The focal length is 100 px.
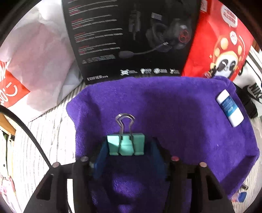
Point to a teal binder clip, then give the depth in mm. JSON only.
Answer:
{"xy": [125, 144], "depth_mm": 108}

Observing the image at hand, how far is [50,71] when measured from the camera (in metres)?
0.107

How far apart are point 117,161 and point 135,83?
0.348 feet

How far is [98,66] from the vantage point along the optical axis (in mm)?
152

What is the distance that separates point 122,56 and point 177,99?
0.372 ft

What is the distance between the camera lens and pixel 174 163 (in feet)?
0.220

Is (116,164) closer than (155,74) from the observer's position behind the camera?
Yes

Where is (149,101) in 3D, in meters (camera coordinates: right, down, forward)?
(0.030, -0.019, 0.148)

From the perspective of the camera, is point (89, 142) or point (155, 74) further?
point (155, 74)

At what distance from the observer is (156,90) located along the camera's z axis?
5.64 inches

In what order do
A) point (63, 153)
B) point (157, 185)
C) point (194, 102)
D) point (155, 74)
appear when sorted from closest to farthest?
point (157, 185)
point (63, 153)
point (194, 102)
point (155, 74)

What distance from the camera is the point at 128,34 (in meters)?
0.112

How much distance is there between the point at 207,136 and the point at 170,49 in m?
0.158

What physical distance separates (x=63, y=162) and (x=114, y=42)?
194 mm

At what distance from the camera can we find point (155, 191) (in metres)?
0.092

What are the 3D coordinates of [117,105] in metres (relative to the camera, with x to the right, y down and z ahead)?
(-0.016, -0.011, 0.141)

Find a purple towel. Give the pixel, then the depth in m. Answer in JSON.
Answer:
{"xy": [171, 114], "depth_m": 0.143}

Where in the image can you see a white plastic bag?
(37, 57)

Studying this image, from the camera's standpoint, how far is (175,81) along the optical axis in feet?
0.458

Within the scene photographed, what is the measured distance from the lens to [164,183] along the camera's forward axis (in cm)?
9.6
